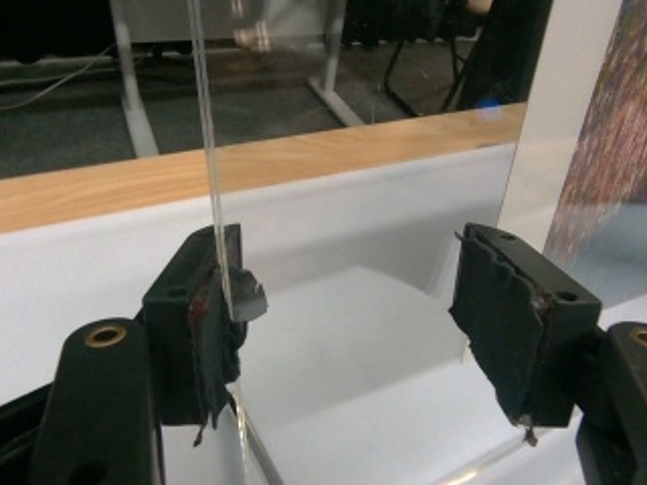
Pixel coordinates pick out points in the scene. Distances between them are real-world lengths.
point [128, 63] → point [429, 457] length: 156 cm.
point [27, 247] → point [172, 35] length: 154 cm.
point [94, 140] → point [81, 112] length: 20 cm.
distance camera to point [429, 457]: 18 cm.
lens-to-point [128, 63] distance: 141 cm.
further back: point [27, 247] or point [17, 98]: Point [17, 98].
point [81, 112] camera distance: 151 cm.
